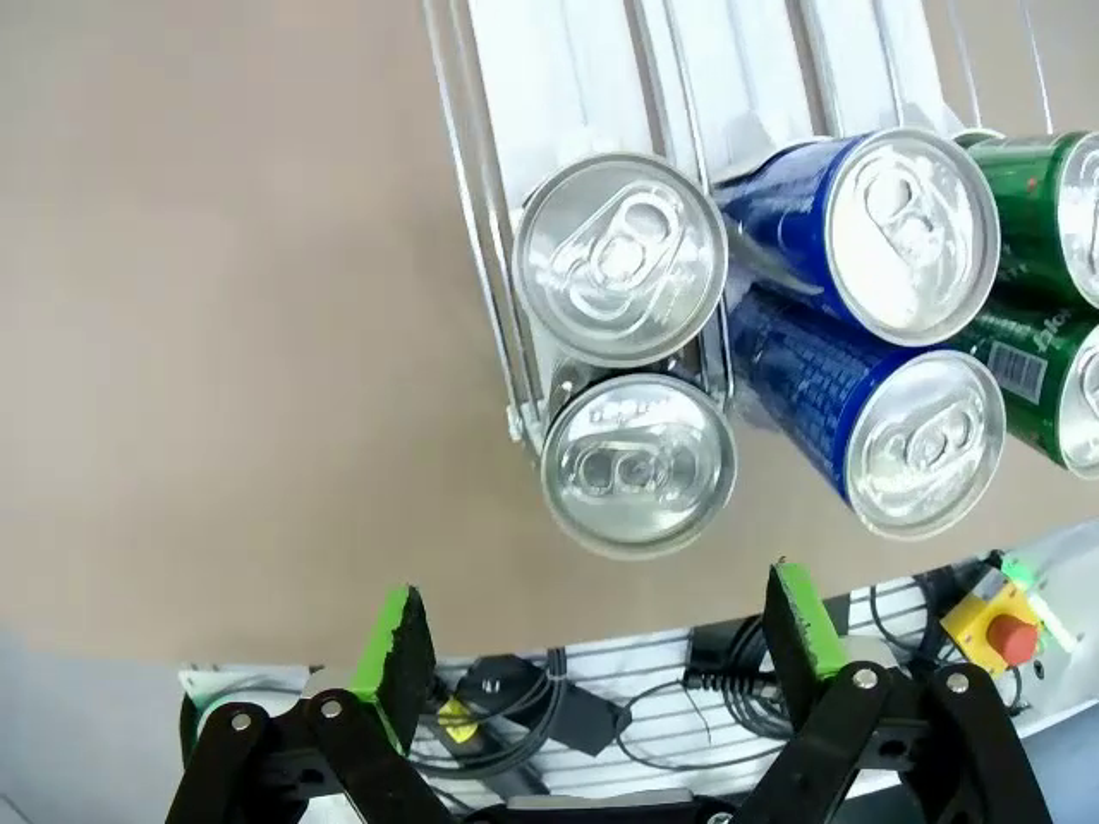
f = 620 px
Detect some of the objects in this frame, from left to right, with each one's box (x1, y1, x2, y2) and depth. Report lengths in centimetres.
- white wire rack: [422, 0, 986, 455], 23.5 cm
- silver soda can: [512, 153, 728, 367], 14.4 cm
- silver soda can: [541, 367, 738, 560], 16.0 cm
- blue soda can: [714, 129, 999, 347], 12.3 cm
- blue soda can: [728, 287, 1006, 541], 13.7 cm
- green soda can: [950, 300, 1099, 479], 14.0 cm
- green soda can: [951, 127, 1005, 149], 17.4 cm
- green soda can: [960, 132, 1099, 307], 12.1 cm

